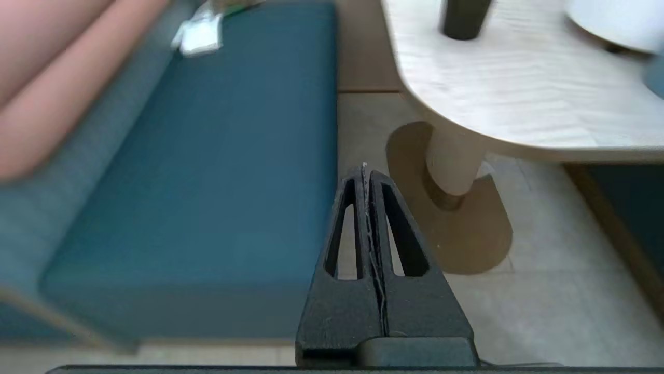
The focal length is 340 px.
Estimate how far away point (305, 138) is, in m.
0.760
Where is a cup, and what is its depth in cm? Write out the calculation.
Location: (463, 19)
Edge pixels: (440, 20), (484, 20)
Size in the image = 484 - 440 = 44 px
Physical size ≈ 5.9 cm
Distance = focal length * physical size / size in the image = 340 * 5.9 / 44 = 45.6 cm
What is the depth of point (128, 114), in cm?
79.7
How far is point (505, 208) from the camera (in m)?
1.218
